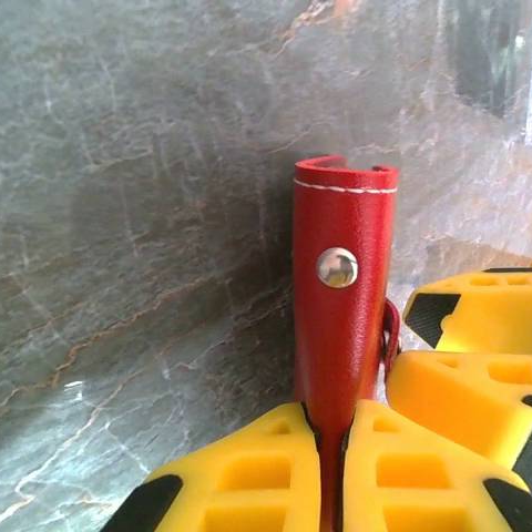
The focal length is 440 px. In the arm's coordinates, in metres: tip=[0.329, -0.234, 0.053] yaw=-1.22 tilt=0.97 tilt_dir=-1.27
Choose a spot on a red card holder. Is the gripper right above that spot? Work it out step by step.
Red card holder: at (341, 321)
Going straight down, the gripper lands at: (203, 358)
Gap right in the picture ≈ -0.003 m
Gap up in the picture ≈ 0.032 m
Picture right, in the arm's axes = (cos(yaw), sin(yaw)) = (cos(-1.22), sin(-1.22)) = (0.344, -0.939)
Picture up, in the arm's axes = (-sin(yaw), cos(yaw)) = (0.939, 0.344)
Move = gap right × picture right + gap up × picture up = -0.003 × (0.344, -0.939) + 0.032 × (0.939, 0.344) = (0.029, 0.014) m
Target = tip + move = (0.329, -0.234) + (0.029, 0.014) = (0.358, -0.220) m
Distance to move = √(0.029² + 0.014²) = 0.032 m
Lined up (within 0.02 m)? 0.032 ≥ 0.02, so no
